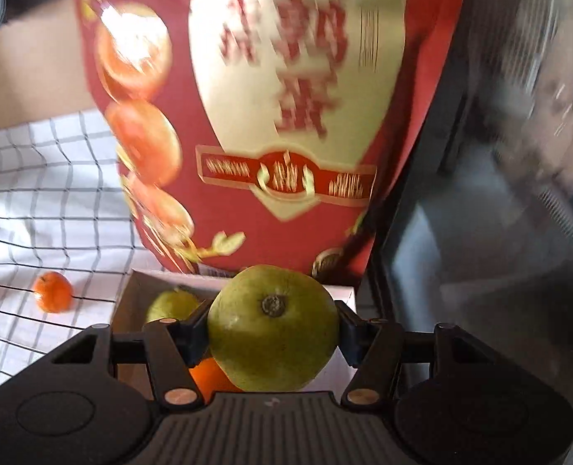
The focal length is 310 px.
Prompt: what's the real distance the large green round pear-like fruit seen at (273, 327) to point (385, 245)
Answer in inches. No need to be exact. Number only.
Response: 9

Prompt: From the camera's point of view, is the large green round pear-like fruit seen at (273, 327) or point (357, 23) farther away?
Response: point (357, 23)

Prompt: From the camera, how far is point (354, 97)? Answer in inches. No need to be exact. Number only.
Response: 6

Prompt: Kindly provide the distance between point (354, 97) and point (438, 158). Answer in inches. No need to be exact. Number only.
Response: 5

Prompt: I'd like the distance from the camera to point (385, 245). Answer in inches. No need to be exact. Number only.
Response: 12

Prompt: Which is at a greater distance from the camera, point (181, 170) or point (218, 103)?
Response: point (181, 170)

